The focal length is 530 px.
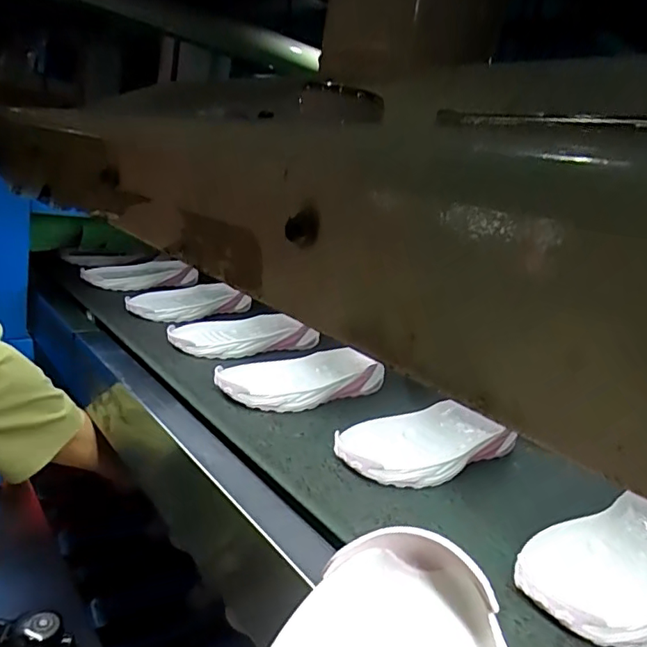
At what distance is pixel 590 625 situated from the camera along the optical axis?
1.136 feet

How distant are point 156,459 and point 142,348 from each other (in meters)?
0.132

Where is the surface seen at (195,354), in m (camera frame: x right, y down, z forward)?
(-0.153, 0.037, 0.638)

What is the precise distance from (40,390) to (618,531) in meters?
0.552

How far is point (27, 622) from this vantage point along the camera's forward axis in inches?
18.56

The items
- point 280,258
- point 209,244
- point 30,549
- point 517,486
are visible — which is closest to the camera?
point 280,258

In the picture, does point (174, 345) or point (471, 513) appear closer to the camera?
point (471, 513)

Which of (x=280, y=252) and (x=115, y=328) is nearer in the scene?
(x=280, y=252)

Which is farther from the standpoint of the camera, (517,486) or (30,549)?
(30,549)

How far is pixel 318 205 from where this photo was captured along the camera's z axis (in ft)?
0.608

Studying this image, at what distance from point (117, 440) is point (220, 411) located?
14.6 cm

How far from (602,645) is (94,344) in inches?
21.57

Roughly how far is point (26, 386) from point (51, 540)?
1.423 feet

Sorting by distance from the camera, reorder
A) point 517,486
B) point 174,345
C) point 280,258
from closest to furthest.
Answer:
point 280,258 < point 517,486 < point 174,345

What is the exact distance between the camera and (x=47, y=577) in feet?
2.553

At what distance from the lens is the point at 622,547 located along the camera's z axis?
16.88 inches

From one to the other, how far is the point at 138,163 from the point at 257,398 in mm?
328

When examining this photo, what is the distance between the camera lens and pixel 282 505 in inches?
16.64

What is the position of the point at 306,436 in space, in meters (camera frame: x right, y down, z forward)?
(-0.017, 0.114, 0.541)

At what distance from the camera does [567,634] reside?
358mm

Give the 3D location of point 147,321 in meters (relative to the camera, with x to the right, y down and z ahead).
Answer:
(-0.229, -0.003, 0.695)

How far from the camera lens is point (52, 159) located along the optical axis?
0.306 metres

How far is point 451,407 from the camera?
59.4 cm
